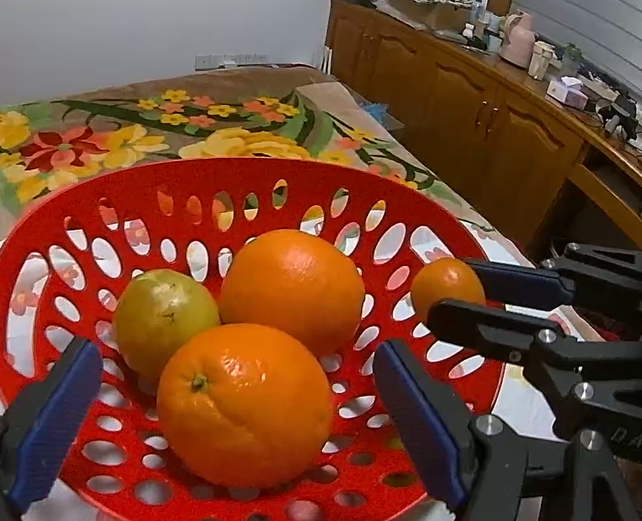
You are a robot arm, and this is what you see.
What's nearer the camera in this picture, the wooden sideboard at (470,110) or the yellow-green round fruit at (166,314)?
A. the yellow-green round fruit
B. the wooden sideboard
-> A.
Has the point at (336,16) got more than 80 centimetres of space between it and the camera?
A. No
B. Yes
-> B.
